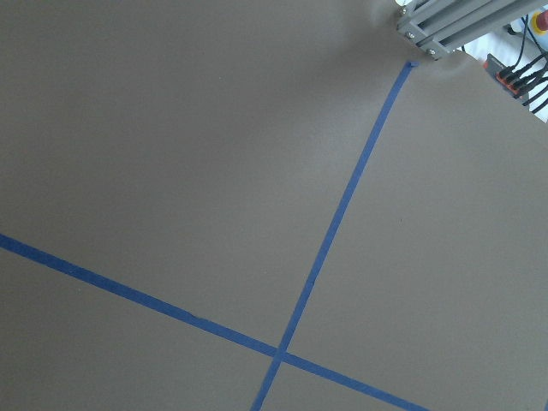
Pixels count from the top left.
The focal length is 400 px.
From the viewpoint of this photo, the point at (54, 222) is 34 cm away.
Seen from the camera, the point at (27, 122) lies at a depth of 33 cm.
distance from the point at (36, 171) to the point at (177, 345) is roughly 20 cm
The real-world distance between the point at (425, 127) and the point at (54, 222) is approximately 40 cm.
